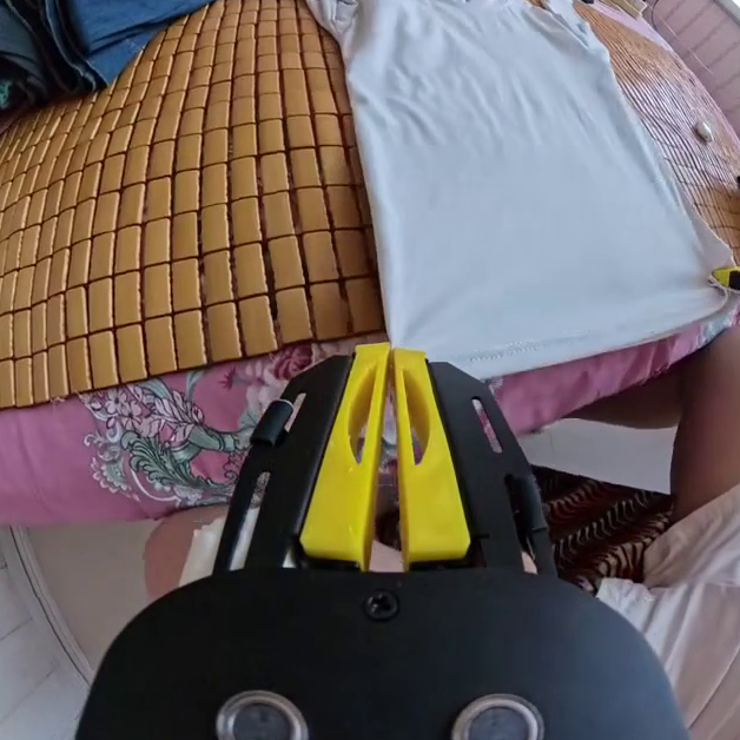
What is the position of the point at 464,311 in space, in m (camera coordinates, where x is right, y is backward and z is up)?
(0.086, -0.291, 0.053)

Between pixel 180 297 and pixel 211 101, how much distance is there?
0.242m

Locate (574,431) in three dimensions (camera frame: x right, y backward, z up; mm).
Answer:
(715, -1028, -229)

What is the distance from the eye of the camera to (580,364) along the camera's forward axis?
32.2cm

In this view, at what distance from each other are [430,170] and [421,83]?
0.522ft

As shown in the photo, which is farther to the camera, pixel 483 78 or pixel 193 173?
pixel 483 78

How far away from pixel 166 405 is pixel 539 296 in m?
0.360

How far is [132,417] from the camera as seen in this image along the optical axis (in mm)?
251

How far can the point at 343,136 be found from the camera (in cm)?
29.9

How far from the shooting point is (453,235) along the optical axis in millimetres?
294

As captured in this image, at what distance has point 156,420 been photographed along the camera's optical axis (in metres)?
0.252

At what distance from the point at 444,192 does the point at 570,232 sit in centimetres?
15.1

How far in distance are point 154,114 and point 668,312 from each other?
2.293 feet

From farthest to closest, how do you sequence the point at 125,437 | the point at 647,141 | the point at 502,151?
the point at 647,141
the point at 502,151
the point at 125,437

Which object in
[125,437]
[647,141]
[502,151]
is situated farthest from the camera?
[647,141]

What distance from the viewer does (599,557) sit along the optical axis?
0.335 meters

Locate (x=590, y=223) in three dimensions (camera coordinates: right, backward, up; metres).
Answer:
(0.257, -0.310, 0.169)

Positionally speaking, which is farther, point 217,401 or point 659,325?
point 659,325

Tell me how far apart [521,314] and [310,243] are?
0.208 meters

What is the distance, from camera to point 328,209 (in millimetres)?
288

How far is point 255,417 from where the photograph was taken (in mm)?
265

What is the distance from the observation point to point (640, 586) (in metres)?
0.266

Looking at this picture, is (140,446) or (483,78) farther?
(483,78)
